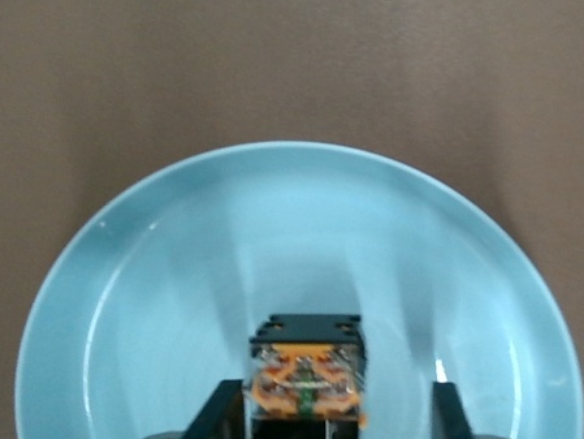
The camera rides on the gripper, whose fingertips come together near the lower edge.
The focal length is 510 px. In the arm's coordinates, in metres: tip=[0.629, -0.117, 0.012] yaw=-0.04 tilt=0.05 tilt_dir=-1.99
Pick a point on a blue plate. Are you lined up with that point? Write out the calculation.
Blue plate: at (236, 236)
Spot straight below the gripper: (336, 423)
Offset right in the image ≈ -0.033 m
Offset up in the image ≈ 0.060 m
Image right, in the arm's axes = (cos(yaw), sin(yaw)) = (cos(-0.04), sin(-0.04)) = (0.999, -0.040)
Image up, in the arm's axes = (-sin(yaw), cos(yaw)) = (0.040, 0.999)
Move = offset right × image right + offset up × image up = -0.033 × (0.999, -0.040) + 0.060 × (0.040, 0.999) = (-0.031, 0.061) m
Goal = tip + move = (0.629, -0.117) + (-0.031, 0.061) = (0.598, -0.056) m
Distance to move = √((-0.031)² + 0.061²) = 0.068 m
Lined up (within 0.02 m)? 0.068 ≥ 0.02, so no
